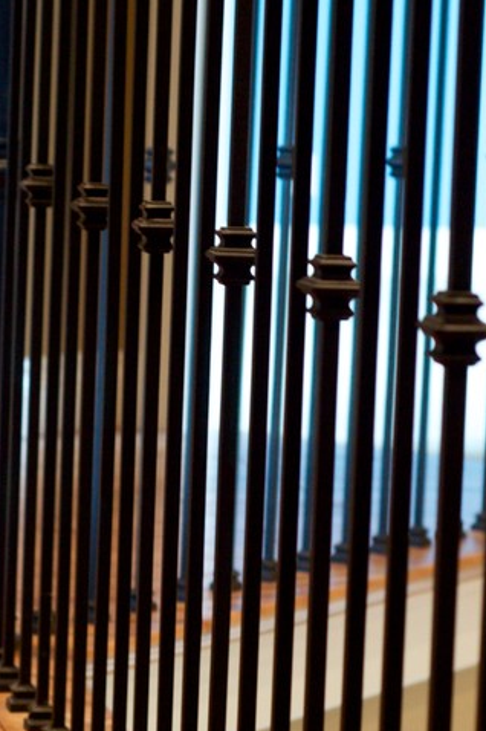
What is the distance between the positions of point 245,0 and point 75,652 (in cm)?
79

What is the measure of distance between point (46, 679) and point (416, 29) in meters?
1.23

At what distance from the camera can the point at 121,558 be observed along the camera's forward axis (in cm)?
201

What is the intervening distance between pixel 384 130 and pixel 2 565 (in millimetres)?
1240

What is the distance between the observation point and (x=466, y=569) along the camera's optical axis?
3.37m

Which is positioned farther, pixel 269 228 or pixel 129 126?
pixel 129 126

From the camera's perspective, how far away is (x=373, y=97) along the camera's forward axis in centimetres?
141

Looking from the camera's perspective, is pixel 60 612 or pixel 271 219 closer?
pixel 271 219

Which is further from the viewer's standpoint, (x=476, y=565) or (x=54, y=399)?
(x=476, y=565)

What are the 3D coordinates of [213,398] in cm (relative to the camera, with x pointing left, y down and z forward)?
(7, 8, 474)

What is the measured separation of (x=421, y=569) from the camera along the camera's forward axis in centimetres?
332

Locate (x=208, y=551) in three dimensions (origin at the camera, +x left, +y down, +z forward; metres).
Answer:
(0.06, 0.33, 3.39)

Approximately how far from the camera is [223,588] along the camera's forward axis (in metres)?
1.87

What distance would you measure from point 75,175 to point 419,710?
1.61 m

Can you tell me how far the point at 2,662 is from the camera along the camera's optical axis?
8.25 feet

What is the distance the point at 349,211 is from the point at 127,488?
2.82 meters

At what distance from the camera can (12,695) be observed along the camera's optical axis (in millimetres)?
2416

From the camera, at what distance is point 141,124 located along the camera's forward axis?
202 centimetres

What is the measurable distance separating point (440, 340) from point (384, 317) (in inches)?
105

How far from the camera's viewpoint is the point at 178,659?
2.93 meters

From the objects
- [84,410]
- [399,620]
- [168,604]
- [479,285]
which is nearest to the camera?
[399,620]

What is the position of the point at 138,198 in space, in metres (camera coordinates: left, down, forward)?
(0.11, -0.18, 2.08)

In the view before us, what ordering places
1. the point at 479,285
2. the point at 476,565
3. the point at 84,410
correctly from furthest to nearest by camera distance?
the point at 479,285
the point at 476,565
the point at 84,410
